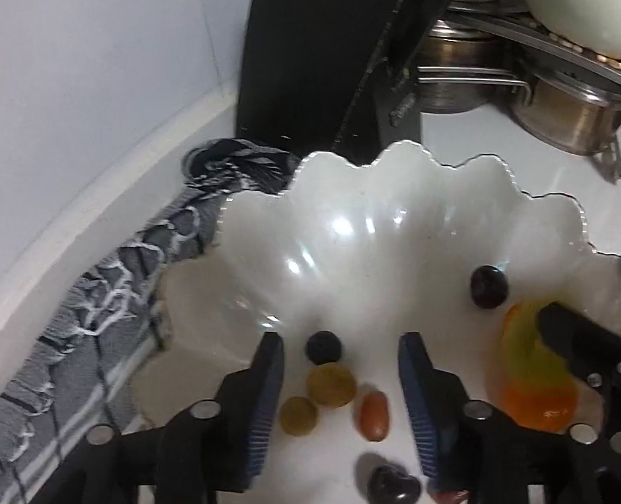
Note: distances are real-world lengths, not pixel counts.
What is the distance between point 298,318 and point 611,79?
0.350m

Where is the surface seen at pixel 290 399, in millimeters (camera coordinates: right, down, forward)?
(-12, 81, 188)

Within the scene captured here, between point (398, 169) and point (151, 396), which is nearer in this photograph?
point (151, 396)

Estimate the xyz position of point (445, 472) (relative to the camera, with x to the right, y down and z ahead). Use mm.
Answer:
(29, 49, 66)

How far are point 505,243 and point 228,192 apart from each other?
0.735 ft

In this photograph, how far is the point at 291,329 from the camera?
224 mm

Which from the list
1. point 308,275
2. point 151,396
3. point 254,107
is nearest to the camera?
point 151,396

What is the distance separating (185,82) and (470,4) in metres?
0.287

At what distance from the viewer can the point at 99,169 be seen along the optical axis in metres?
0.265

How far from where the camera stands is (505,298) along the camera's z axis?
214mm

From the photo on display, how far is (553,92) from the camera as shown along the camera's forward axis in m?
0.291

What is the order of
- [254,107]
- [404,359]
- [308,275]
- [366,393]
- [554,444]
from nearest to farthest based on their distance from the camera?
[554,444]
[404,359]
[366,393]
[308,275]
[254,107]

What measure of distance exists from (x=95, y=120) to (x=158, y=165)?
0.239ft

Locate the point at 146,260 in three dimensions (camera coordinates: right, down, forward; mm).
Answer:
(-131, 7, 271)

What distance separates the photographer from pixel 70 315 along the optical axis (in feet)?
0.806

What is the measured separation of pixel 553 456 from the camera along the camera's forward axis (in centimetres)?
5.8

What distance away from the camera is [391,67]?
0.750ft

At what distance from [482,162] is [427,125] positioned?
163mm

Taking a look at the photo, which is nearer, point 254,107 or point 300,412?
point 300,412

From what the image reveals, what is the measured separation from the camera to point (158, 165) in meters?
0.297

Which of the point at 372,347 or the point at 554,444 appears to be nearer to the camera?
the point at 554,444

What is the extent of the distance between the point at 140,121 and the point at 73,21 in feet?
0.375

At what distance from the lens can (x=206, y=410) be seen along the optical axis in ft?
0.249
